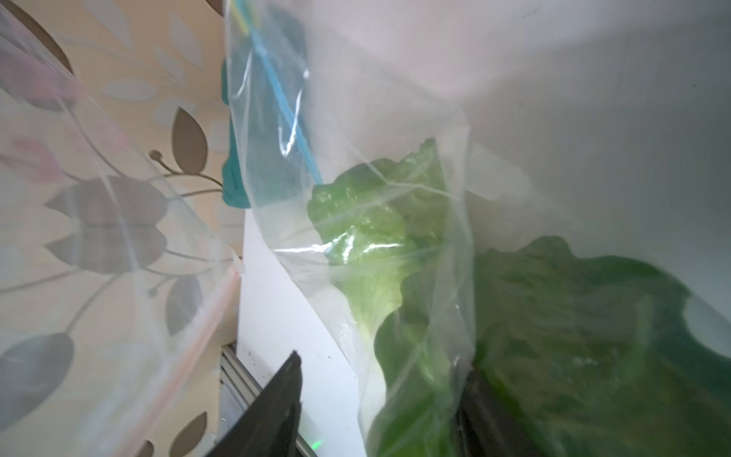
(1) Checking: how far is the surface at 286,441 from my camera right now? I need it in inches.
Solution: 3.3 inches.
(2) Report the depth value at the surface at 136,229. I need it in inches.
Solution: 17.4 inches.
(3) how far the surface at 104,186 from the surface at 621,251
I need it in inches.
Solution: 25.1 inches.
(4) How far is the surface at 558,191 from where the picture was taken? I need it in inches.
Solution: 6.8 inches.
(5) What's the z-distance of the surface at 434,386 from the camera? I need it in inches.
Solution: 3.0 inches.
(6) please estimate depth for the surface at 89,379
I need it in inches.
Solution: 16.4 inches.
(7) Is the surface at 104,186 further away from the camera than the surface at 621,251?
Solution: Yes.
